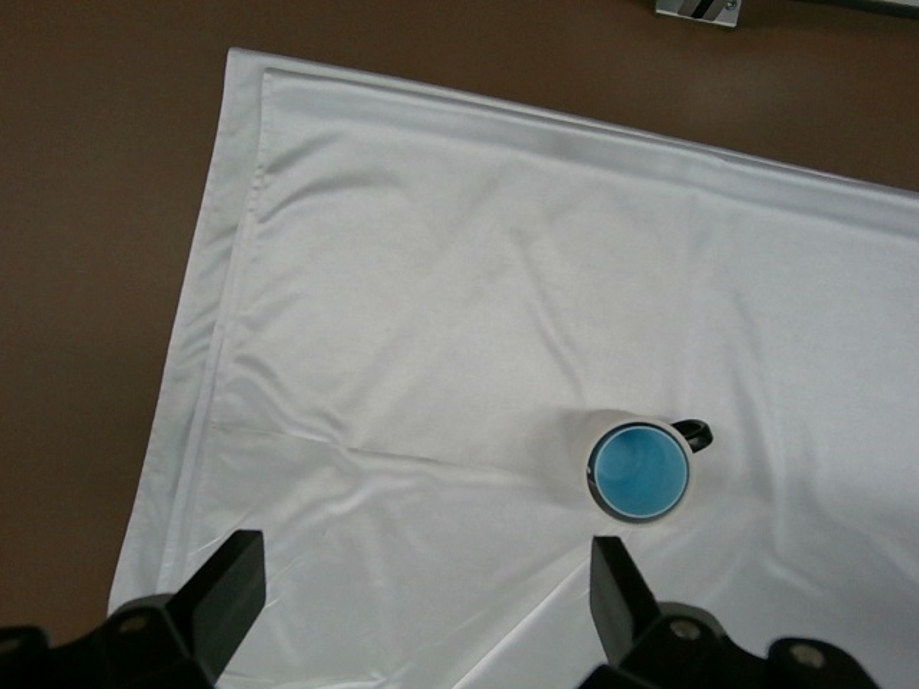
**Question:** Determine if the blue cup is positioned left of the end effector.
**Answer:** nope

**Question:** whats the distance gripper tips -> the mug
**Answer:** My estimate: 12 in.

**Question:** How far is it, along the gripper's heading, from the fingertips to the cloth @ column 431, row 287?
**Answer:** 15 in along the approach axis.

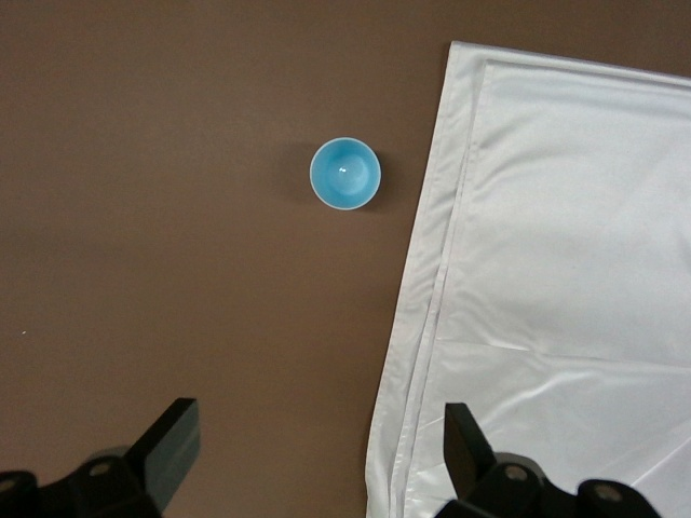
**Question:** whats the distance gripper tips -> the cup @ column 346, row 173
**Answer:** My estimate: 16 in.

